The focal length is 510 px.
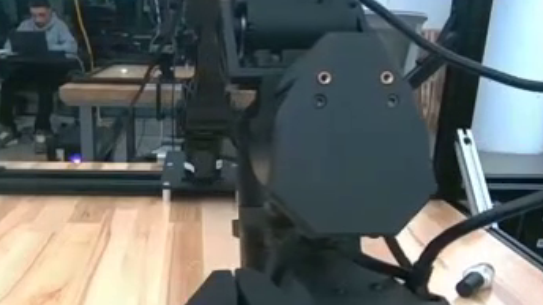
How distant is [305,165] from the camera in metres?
0.200

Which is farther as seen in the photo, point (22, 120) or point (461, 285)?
point (22, 120)

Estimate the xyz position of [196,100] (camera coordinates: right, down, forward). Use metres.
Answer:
(-0.101, -0.069, 0.678)

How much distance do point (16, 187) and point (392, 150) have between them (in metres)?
0.664

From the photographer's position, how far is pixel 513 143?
3.869 metres

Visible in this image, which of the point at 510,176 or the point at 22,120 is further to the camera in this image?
the point at 22,120

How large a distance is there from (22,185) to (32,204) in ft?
0.208

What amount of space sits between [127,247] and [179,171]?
20.8 cm

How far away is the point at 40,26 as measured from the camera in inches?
133.75

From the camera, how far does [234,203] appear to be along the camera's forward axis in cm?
73.1

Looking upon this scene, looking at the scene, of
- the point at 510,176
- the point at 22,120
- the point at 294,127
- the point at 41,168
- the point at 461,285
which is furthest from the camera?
the point at 22,120

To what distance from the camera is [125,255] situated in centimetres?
54.3

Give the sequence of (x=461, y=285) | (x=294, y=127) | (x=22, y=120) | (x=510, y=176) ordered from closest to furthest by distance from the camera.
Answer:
(x=294, y=127) → (x=461, y=285) → (x=510, y=176) → (x=22, y=120)

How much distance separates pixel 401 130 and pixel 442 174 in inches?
24.64

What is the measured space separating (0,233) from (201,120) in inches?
11.88

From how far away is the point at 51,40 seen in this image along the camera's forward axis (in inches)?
133.32

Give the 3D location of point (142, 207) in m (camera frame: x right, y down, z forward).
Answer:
(-0.178, 0.076, 0.687)

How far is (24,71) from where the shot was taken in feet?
11.020

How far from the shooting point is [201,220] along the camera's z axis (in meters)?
0.656

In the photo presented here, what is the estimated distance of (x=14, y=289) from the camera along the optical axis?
0.452 meters

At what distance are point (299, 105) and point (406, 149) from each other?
0.046 meters

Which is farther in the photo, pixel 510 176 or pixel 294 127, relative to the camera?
pixel 510 176

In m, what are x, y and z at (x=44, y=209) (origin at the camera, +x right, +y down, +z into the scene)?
(-0.308, 0.076, 0.656)
